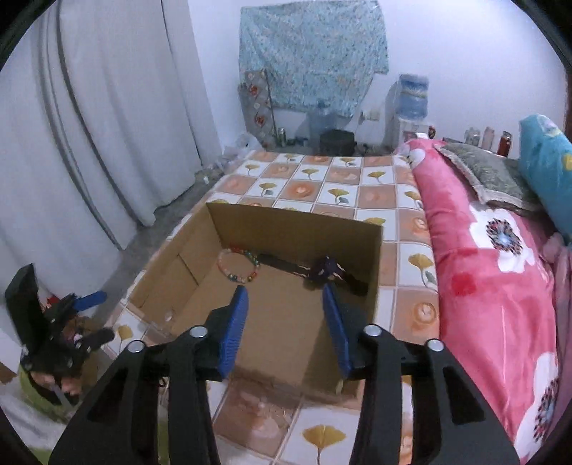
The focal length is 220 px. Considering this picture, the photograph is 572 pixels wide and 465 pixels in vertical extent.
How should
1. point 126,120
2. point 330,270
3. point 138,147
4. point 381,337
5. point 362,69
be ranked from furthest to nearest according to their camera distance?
1. point 362,69
2. point 138,147
3. point 126,120
4. point 330,270
5. point 381,337

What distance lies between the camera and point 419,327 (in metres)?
0.276

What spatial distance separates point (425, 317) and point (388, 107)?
1.930m

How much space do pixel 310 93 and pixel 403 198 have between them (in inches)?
68.50

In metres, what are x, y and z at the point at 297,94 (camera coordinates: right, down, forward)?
(0.136, -1.336, 1.763)

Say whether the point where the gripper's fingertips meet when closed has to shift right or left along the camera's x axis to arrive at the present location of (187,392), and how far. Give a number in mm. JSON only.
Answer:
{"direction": "left", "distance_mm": 30}

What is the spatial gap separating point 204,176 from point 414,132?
1.862 metres

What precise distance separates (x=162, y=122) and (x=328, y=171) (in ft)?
4.351

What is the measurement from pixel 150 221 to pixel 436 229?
5.405 feet

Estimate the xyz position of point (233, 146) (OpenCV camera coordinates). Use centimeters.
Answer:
(-43.1, -78.2, 176.9)

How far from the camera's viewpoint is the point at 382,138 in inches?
70.46

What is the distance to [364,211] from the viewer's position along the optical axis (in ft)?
1.645

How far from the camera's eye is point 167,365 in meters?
0.065

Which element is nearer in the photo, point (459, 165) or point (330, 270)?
point (330, 270)

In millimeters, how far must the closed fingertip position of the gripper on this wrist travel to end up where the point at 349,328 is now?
53

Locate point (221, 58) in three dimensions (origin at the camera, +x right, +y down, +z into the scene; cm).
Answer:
(-51.1, -146.7, 131.5)

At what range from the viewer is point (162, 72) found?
3.508 ft

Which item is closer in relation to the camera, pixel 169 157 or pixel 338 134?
pixel 169 157

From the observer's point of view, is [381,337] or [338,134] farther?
[338,134]

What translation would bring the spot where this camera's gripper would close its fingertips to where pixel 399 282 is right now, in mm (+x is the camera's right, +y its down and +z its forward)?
(205, 46, 217)

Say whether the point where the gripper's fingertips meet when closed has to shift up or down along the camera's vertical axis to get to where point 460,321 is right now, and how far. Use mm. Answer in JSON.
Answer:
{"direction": "down", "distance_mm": 98}

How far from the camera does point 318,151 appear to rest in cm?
195.4

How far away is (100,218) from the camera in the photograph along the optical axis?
3.375 ft

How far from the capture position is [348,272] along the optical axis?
359mm

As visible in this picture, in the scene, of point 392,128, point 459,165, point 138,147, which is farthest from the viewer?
point 392,128

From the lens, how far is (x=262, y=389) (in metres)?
0.261

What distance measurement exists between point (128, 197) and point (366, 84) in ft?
6.800
